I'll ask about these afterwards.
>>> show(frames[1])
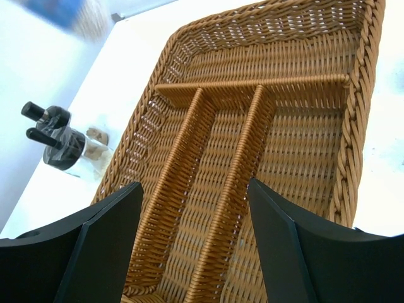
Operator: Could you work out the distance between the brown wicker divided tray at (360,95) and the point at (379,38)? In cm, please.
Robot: 6.2 centimeters
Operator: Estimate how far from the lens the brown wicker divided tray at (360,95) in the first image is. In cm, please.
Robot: 20.6 centimeters
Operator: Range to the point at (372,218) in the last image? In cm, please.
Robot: 21.8 centimeters
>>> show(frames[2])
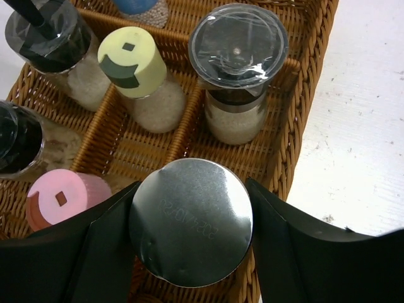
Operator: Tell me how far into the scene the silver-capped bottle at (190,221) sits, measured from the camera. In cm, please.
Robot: 10.1 centimeters
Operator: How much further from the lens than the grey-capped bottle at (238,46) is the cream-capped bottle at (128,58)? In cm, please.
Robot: 3.3 centimeters
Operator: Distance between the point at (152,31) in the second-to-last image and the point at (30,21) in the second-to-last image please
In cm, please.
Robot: 31.2 centimeters
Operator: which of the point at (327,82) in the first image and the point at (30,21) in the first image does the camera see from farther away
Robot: the point at (30,21) in the first image
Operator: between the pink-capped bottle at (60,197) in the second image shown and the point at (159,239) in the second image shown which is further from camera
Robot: the pink-capped bottle at (60,197) in the second image shown
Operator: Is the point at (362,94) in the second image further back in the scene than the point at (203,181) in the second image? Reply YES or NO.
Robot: YES
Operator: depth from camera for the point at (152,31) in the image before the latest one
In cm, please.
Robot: 58.6 centimeters
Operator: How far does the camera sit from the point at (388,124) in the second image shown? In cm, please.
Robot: 26.8 centimeters
